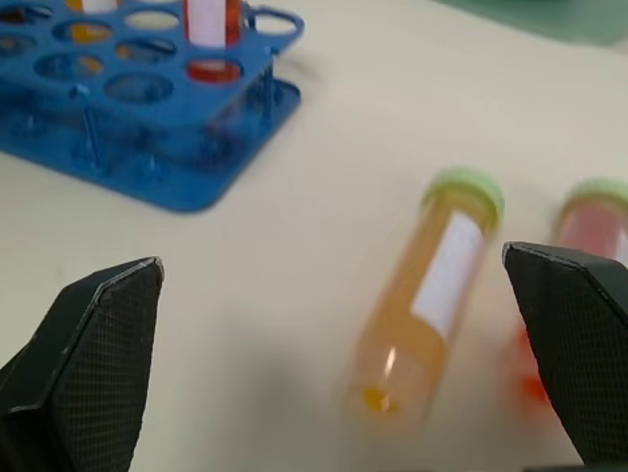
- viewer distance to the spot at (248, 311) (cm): 19.6
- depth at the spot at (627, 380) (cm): 6.8
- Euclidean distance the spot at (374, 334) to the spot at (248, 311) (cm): 4.7
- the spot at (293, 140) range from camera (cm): 27.9
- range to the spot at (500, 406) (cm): 17.9
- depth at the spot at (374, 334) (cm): 18.4
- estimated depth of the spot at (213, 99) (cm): 22.6
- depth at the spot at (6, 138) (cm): 24.8
